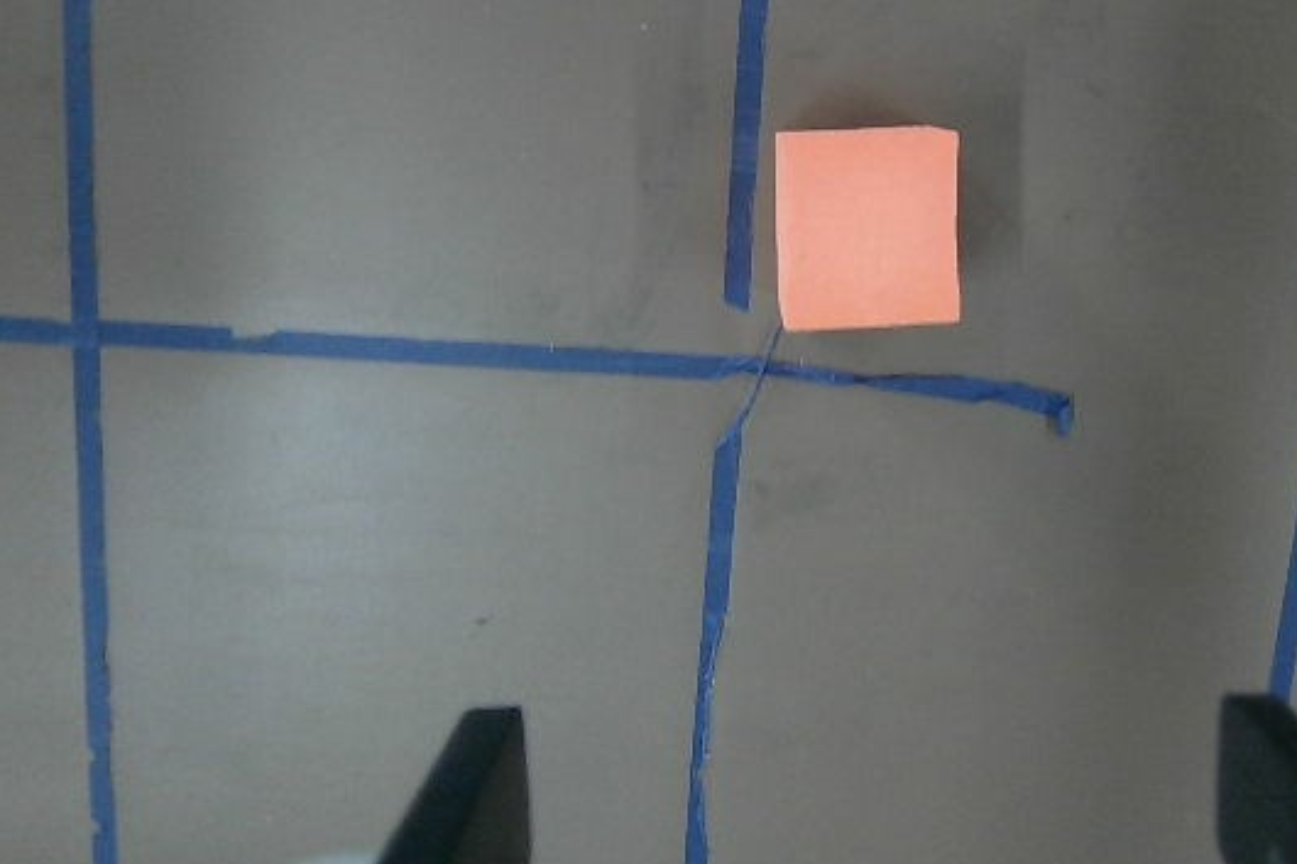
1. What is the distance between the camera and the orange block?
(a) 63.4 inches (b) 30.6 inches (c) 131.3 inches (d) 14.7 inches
(d) 14.7 inches
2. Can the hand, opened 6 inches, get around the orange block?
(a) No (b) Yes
(b) Yes
